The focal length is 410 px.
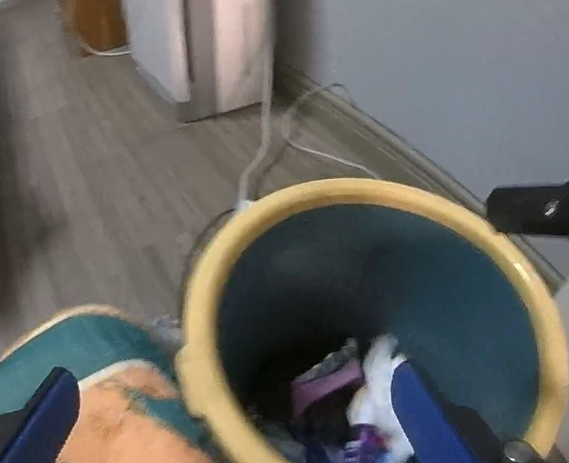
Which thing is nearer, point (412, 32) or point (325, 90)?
point (412, 32)

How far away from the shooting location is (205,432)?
0.712 ft

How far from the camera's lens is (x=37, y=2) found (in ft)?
6.74

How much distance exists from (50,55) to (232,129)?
936mm

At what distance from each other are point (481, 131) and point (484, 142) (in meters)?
0.02

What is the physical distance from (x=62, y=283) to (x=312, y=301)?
15.63 inches

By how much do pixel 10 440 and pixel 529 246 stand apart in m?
0.67

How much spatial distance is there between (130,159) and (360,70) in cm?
49.1

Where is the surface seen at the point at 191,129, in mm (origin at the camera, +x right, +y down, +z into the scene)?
(-197, -223, 855)

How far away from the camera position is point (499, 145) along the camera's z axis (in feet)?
1.83

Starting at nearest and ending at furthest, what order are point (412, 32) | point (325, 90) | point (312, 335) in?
point (312, 335)
point (412, 32)
point (325, 90)

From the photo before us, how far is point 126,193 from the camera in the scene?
697mm

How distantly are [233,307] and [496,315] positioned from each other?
21.0 centimetres

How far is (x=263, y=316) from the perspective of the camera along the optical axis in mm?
338

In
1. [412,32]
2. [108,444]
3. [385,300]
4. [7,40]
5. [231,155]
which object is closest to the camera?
[108,444]

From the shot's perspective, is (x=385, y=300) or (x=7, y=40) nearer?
(x=385, y=300)

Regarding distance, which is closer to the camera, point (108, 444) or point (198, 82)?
point (108, 444)

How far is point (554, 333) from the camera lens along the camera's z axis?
0.769 feet

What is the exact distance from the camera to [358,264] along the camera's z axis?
1.189ft

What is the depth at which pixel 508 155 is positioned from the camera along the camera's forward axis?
1.804 feet

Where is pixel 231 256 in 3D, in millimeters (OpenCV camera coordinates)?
(-34, 16, 263)

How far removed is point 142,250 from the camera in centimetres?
60.5

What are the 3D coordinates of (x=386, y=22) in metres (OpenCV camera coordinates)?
(0.187, -0.368, 0.641)
